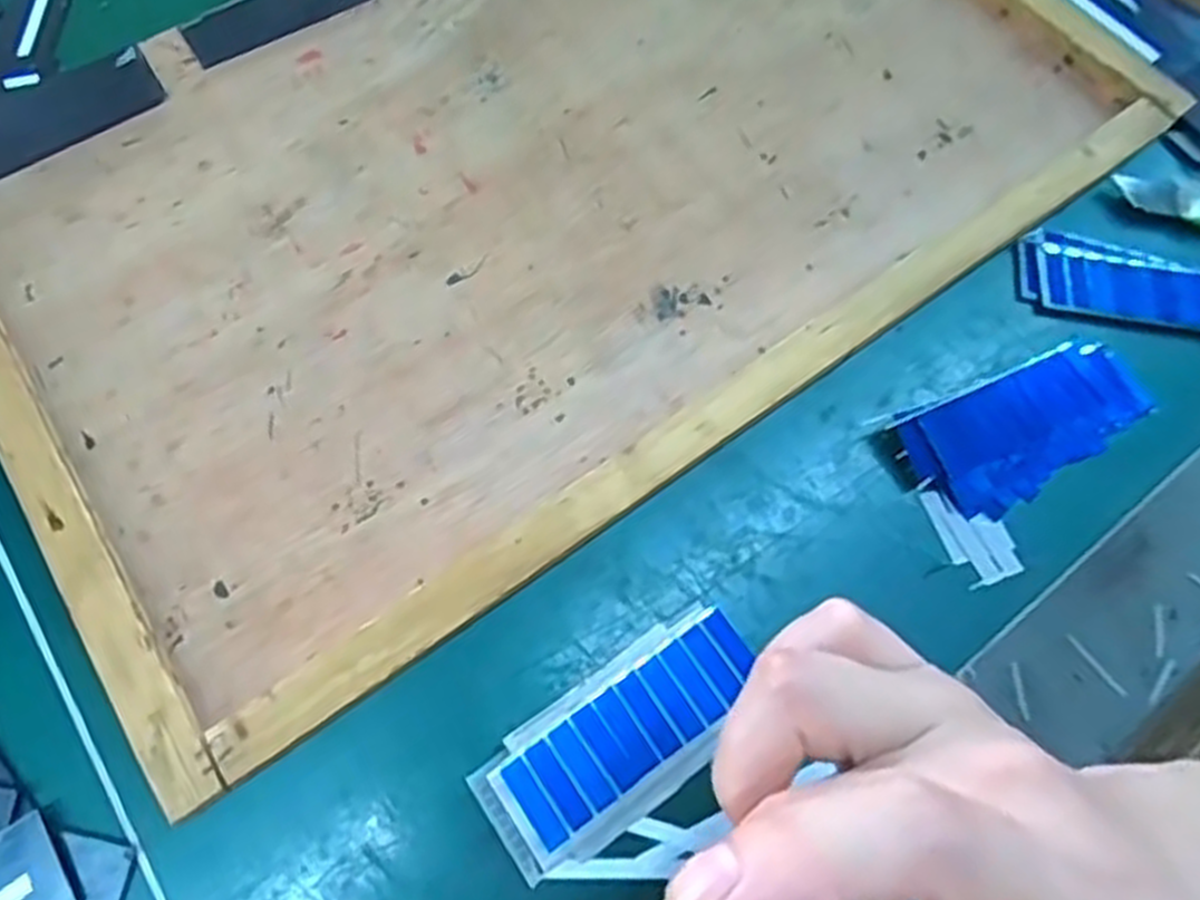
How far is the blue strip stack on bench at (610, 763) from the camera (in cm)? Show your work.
Edge pixels: (502, 840), (754, 653)
Physical size ≈ 9.9 cm
Apparent size = √((754 - 502)² + (840 - 653)²) = 314 px
Focal length ≈ 890 px
Depth = focal length · physical size / apparent size = 890 · 9.9 / 314 = 28.1 cm
